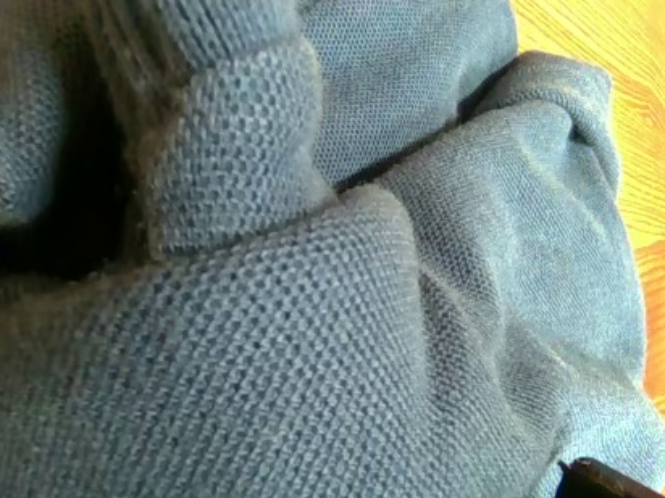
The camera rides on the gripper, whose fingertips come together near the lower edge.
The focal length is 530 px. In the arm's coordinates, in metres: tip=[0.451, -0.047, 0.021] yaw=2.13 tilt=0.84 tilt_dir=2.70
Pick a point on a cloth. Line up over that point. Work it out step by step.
Cloth: at (242, 210)
Going straight down, the gripper lands at: (206, 432)
Gap right in the image ≈ -0.026 m, after correcting for the viewing angle (in raw pixels, the point is right of the landing spot)
Gap up in the image ≈ 0.045 m
Image right, in the arm's axes = (cos(yaw), sin(yaw)) = (cos(2.13), sin(2.13)) = (-0.531, 0.848)
Image up, in the arm's axes = (-sin(yaw), cos(yaw)) = (-0.848, -0.531)
Move = gap right × image right + gap up × image up = -0.026 × (-0.531, 0.848) + 0.045 × (-0.848, -0.531) = (-0.024, -0.046) m
Goal = tip + move = (0.451, -0.047) + (-0.024, -0.046) = (0.427, -0.093) m
Length of the move = √((-0.024)² + (-0.046)²) = 0.052 m
Lined up already (within 0.02 m)? 0.052 ≥ 0.02, so no
